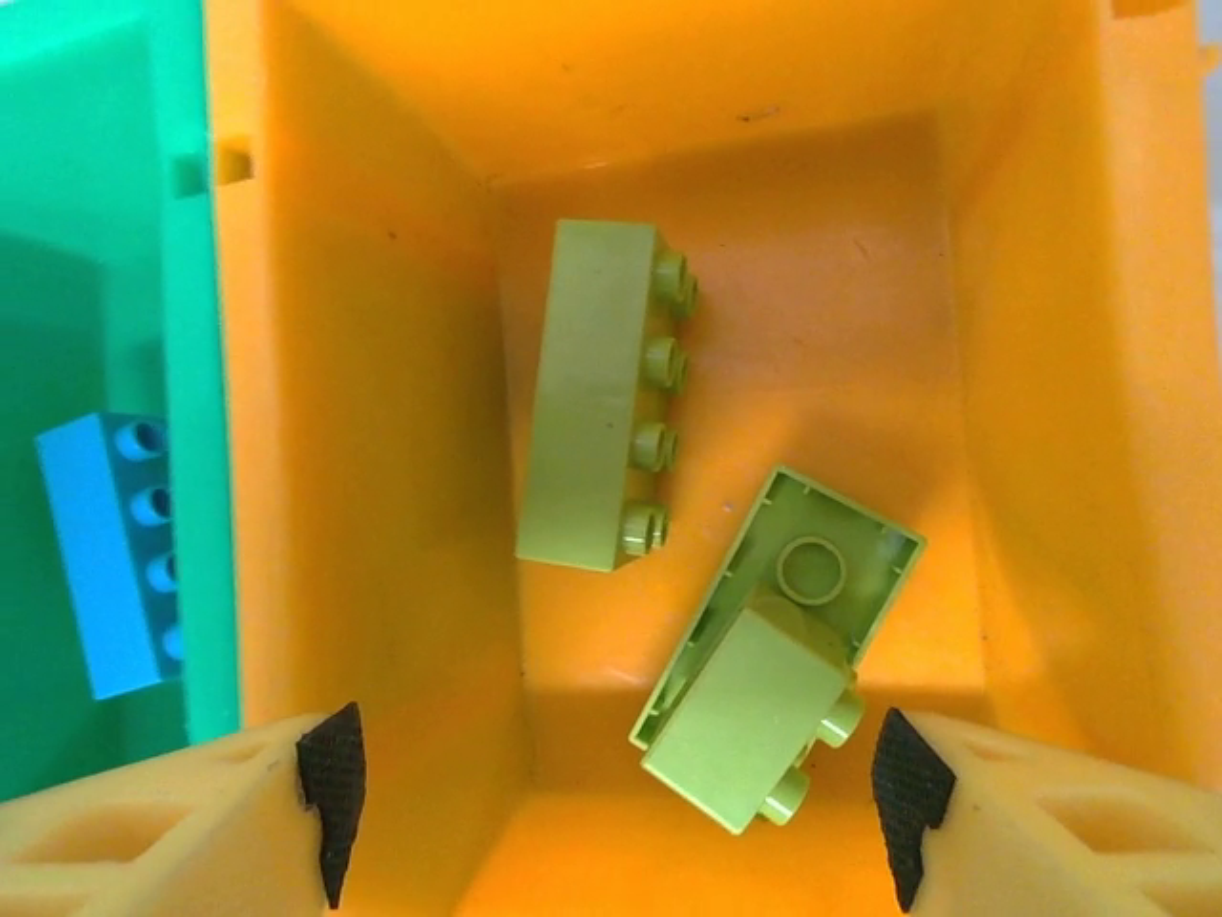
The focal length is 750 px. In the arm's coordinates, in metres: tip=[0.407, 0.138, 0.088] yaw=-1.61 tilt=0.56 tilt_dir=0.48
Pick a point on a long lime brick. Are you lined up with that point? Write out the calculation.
Long lime brick: at (594, 392)
Spot straight below the gripper: (669, 691)
Gap right in the image ≈ -0.016 m
Gap up in the image ≈ 0.050 m
Image right, in the arm's axes = (cos(yaw), sin(yaw)) = (cos(-1.61), sin(-1.61)) = (-0.039, -0.999)
Image up, in the arm's axes = (-sin(yaw), cos(yaw)) = (0.999, -0.039)
Move = gap right × image right + gap up × image up = -0.016 × (-0.039, -0.999) + 0.050 × (0.999, -0.039) = (0.051, 0.014) m
New position = tip + move = (0.407, 0.138) + (0.051, 0.014) = (0.458, 0.152) m
Distance to move = √(0.051² + 0.014²) = 0.053 m
Lined up (within 0.02 m)? 0.053 ≥ 0.02, so no
